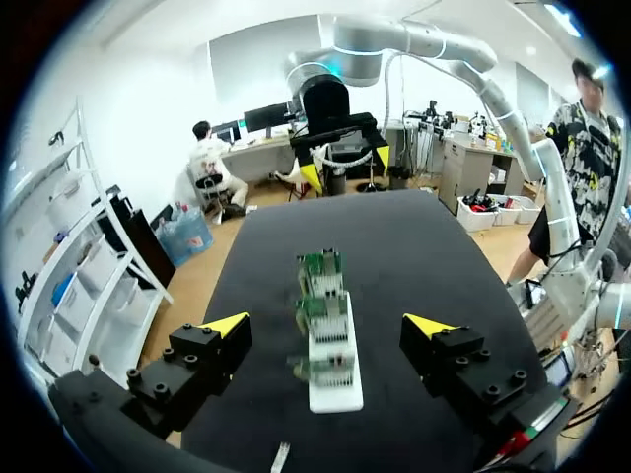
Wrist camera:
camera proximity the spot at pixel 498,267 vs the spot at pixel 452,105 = The spot at pixel 498,267
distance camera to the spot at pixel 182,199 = 2.16 metres
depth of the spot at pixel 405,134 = 2.27 metres
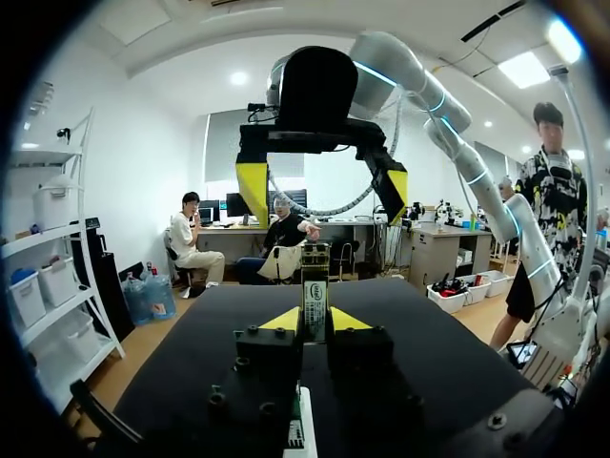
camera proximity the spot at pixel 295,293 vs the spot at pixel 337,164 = The spot at pixel 295,293
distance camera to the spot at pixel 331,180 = 2.86 metres
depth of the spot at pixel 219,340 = 0.35 metres
